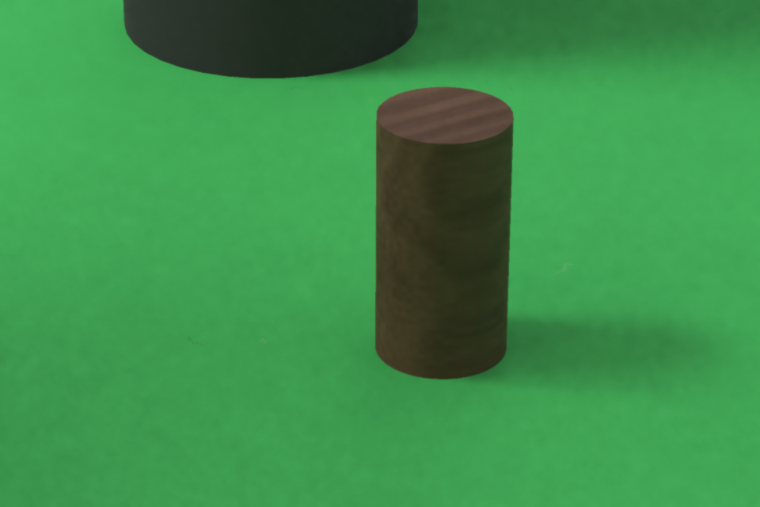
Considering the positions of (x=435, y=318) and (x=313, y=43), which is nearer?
(x=435, y=318)

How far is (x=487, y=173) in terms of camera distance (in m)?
0.592

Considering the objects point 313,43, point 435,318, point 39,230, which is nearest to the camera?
point 435,318

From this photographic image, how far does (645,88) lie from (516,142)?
5.3 centimetres

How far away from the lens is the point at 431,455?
22.96 inches

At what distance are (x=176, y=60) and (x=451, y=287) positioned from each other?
0.194m

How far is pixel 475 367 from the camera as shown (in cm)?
61.4

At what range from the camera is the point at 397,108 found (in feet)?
1.973

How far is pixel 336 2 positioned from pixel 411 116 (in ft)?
0.545

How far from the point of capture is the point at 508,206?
1.982ft

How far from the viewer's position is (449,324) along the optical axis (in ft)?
1.988

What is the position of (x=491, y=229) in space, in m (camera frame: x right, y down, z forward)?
(0.025, -0.005, 0.599)

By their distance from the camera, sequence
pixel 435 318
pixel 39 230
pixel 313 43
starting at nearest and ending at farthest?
pixel 435 318
pixel 39 230
pixel 313 43

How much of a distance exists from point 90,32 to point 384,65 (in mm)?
90

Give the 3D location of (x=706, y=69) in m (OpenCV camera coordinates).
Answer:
(0.094, -0.053, 0.771)

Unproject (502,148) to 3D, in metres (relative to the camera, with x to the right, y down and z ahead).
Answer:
(0.027, -0.023, 0.593)

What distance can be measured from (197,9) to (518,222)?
0.426ft

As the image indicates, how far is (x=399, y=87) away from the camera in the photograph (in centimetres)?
75.8

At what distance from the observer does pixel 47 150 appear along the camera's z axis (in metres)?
0.720

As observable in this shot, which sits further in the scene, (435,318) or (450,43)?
(450,43)

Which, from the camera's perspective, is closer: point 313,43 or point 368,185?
point 368,185

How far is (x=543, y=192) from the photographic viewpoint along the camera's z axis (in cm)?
69.9

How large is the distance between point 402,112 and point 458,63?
0.176m
